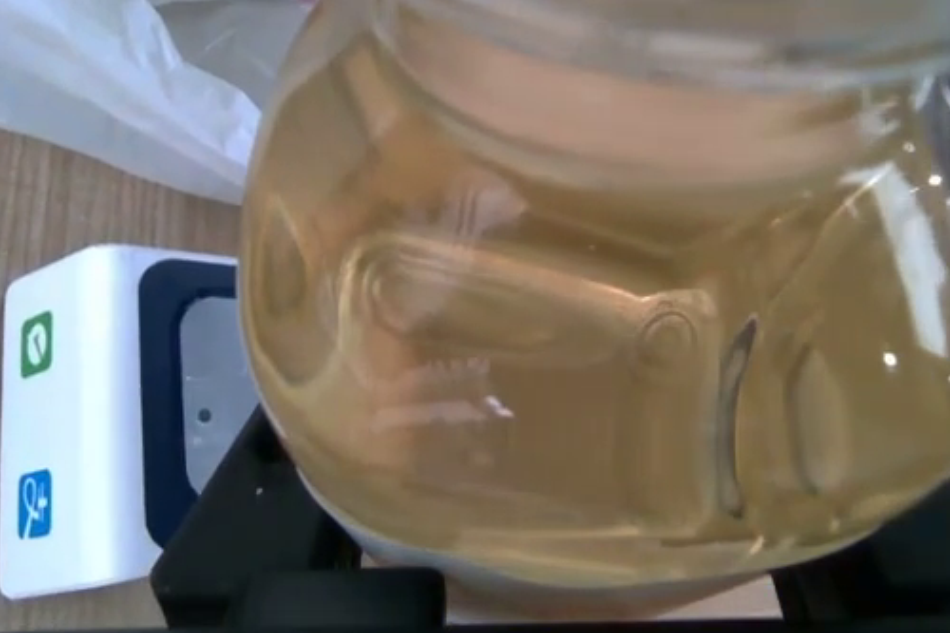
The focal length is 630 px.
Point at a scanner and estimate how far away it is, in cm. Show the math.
Position in the image: (101, 419)
Opposite edges: (122, 581), (132, 245)
Size in pixels = √((132 - 122)² + (581 - 245)²) = 336 px
True size ≈ 9.0 cm
Depth = focal length · true size / size in pixels = 630 · 9.0 / 336 = 16.9 cm
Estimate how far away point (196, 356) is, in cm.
18.5
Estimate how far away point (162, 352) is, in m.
0.17
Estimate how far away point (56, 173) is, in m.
0.22
